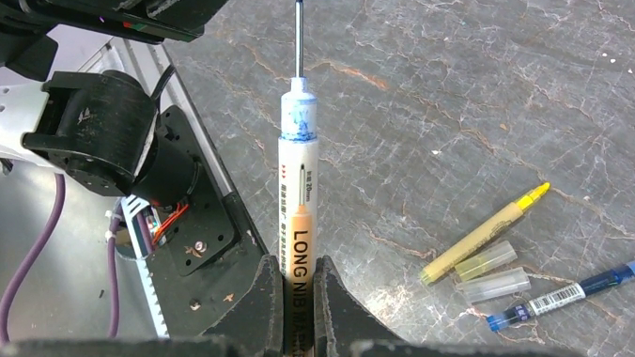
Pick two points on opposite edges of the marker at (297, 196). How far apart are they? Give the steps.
True span ≈ 1.1 cm
Endpoints: (279, 196), (317, 196)
Apparent span = 317 - 279 = 38 px
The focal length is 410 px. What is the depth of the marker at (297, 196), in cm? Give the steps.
Distance = focal length * true span / apparent span = 410 * 1.1 / 38 = 11.9 cm
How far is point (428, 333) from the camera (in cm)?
27.7
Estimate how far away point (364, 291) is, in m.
0.306
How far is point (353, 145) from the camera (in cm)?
34.9
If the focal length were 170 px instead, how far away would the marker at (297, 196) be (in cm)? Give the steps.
Distance = focal length * true span / apparent span = 170 * 1.1 / 38 = 4.9 cm
